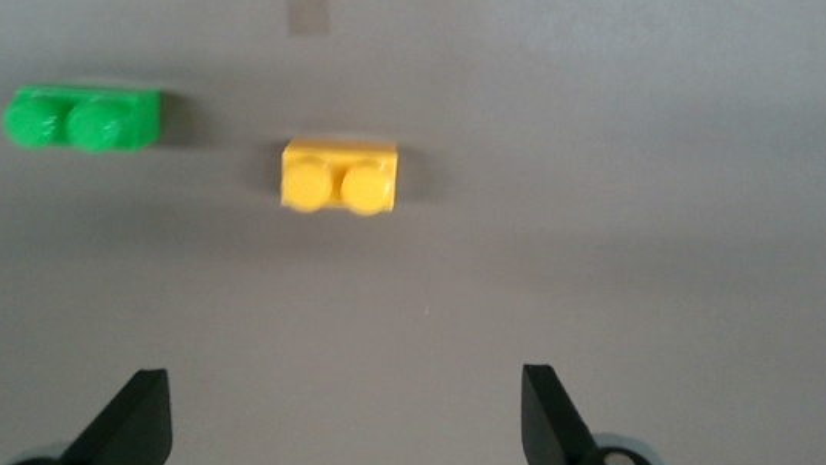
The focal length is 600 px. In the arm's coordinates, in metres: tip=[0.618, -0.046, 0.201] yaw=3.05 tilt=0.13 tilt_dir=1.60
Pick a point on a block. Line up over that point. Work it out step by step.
Block: at (348, 176)
Where the gripper would land: (362, 208)
Error right in the image ≈ -0.007 m
Error up in the image ≈ 0.017 m
Image right, in the arm's axes = (cos(yaw), sin(yaw)) = (cos(3.05), sin(3.05)) = (-0.996, 0.091)
Image up, in the arm's axes = (-sin(yaw), cos(yaw)) = (-0.091, -0.996)
Move = error right * image right + error up * image up = -0.007 * (-0.996, 0.091) + 0.017 * (-0.091, -0.996) = (0.005, -0.018) m
Target = tip + move = (0.618, -0.046) + (0.005, -0.018) = (0.623, -0.064) m
Length of the move = sqrt(0.005^2 + (-0.018)^2) = 0.019 m
Already lined up (within 0.02 m)? 0.019 < 0.02, so yes
